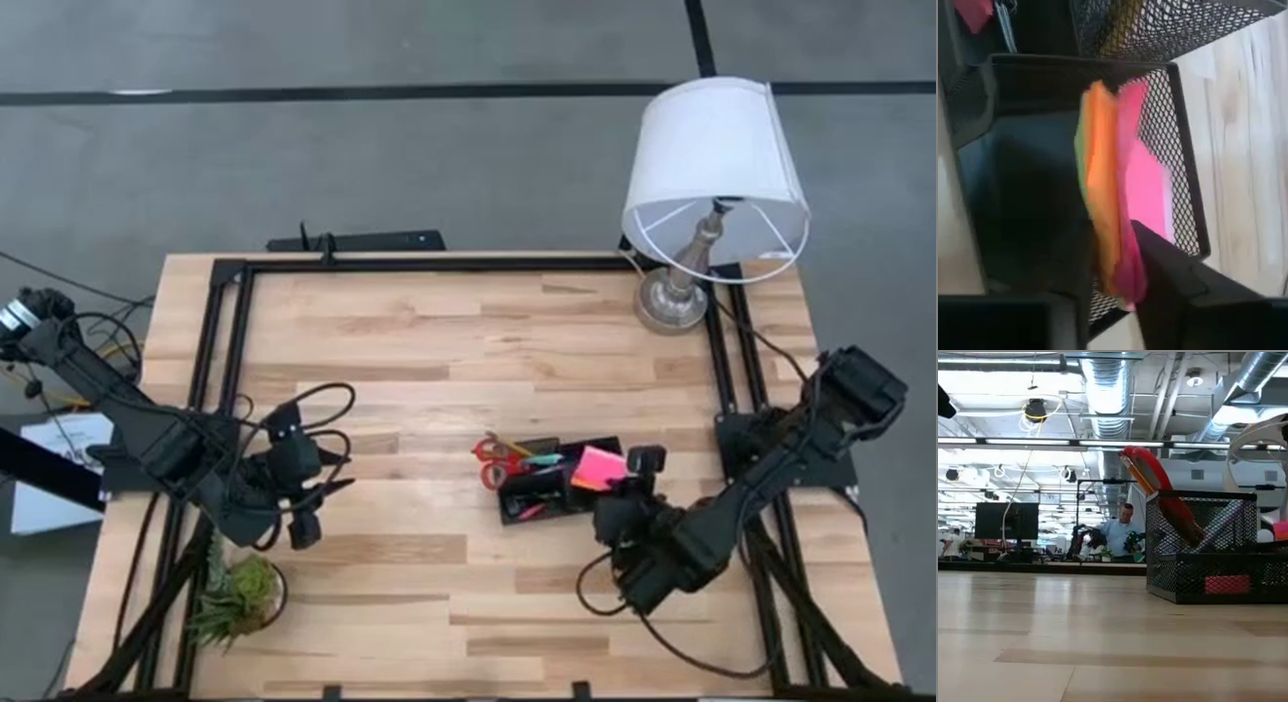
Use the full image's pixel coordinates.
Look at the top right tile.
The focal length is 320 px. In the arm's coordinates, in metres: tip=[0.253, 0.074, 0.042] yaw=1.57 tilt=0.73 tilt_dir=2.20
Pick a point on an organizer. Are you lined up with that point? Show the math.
Organizer: at (1181, 146)
Spot straight below the gripper: (1030, 218)
Error right in the image ≈ 0.062 m
Error up in the image ≈ 0.037 m
Image right, in the arm's axes = (cos(yaw), sin(yaw)) = (cos(1.57), sin(1.57)) = (0.001, 1.000)
Image up, in the arm's axes = (-sin(yaw), cos(yaw)) = (-1.000, 0.001)
Move = error right × image right + error up × image up = 0.062 × (0.001, 1.000) + 0.037 × (-1.000, 0.001) = (-0.037, 0.062) m
New position = tip + move = (0.253, 0.074) + (-0.037, 0.062) = (0.216, 0.136) m
Distance to move = √((-0.037)² + 0.062²) = 0.072 m
Lined up (within 0.02 m)? 0.072 ≥ 0.02, so no
